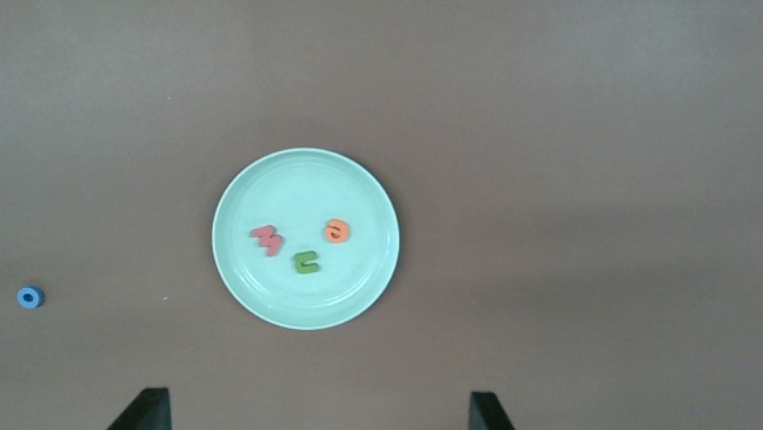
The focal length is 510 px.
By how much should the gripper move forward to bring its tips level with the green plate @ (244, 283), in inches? 15.6 inches
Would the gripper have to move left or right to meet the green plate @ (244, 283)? left
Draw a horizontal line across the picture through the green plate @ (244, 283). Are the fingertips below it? yes
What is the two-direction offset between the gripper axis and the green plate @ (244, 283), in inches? 4.3 inches left and 2.3 inches down
